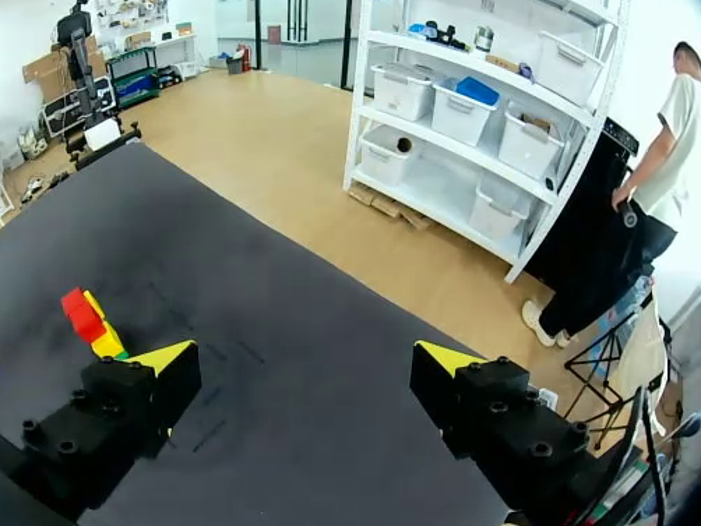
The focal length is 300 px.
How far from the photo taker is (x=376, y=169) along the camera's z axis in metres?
1.567

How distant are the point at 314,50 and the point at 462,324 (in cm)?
332.6

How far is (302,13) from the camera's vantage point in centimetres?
246.6

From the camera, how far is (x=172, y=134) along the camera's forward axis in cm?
201.3

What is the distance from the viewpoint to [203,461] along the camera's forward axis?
251 mm

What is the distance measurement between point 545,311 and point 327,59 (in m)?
3.308

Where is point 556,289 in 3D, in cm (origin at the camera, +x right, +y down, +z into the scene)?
(123.1, 17.8, 144.2)

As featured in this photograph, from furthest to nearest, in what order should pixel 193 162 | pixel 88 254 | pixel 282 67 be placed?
pixel 282 67, pixel 193 162, pixel 88 254

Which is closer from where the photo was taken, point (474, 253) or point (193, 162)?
point (474, 253)

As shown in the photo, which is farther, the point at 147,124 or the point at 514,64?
the point at 147,124

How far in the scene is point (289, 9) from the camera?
246.1cm

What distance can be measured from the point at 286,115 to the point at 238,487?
2692 millimetres

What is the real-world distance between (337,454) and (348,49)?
345.5 centimetres

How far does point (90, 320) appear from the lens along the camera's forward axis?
21.7 centimetres

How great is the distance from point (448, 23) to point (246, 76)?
2.939 m

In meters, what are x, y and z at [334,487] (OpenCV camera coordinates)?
(-0.009, 0.252, 0.259)

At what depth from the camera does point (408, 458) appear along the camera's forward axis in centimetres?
29.1

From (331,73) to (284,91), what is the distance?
65.1 cm

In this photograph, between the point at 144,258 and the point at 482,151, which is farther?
the point at 482,151

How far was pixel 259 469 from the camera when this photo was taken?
0.260 m

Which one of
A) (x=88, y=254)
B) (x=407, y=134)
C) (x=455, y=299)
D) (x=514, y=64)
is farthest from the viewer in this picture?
(x=407, y=134)

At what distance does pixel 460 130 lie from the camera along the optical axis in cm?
115.8

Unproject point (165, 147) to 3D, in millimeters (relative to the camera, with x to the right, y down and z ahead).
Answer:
(-1462, -919, 1891)
